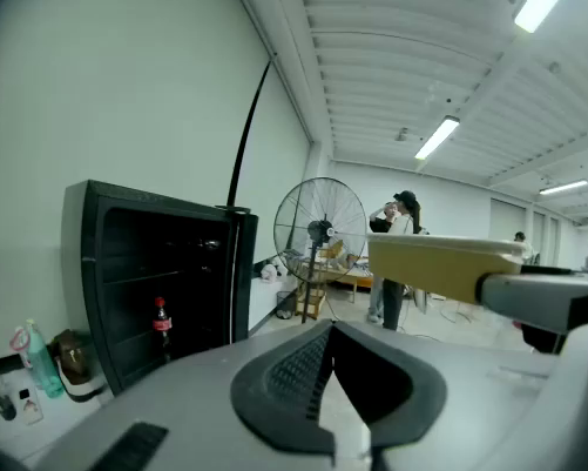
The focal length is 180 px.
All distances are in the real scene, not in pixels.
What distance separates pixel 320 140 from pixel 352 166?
114.1 centimetres

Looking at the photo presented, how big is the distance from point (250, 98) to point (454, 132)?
2.897m

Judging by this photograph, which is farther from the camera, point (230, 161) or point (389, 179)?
point (389, 179)

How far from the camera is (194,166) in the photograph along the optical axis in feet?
3.159

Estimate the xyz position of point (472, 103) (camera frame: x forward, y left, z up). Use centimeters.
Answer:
(114.6, -203.2, 161.4)

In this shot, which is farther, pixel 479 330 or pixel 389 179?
pixel 389 179

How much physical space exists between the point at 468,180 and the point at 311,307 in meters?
4.282

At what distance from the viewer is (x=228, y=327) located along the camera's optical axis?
51.2 cm

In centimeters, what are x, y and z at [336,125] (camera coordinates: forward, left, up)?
(280.8, -69.6, 199.1)

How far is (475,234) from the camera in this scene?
276.5 centimetres

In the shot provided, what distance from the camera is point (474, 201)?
9.098 ft

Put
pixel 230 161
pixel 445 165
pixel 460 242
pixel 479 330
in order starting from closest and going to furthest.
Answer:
pixel 460 242
pixel 230 161
pixel 479 330
pixel 445 165

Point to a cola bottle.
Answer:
(162,323)

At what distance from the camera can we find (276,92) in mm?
1597

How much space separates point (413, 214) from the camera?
1.599 metres

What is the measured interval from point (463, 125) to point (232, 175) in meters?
3.002

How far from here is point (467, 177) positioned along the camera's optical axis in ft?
8.899

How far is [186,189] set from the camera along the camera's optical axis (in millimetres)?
945
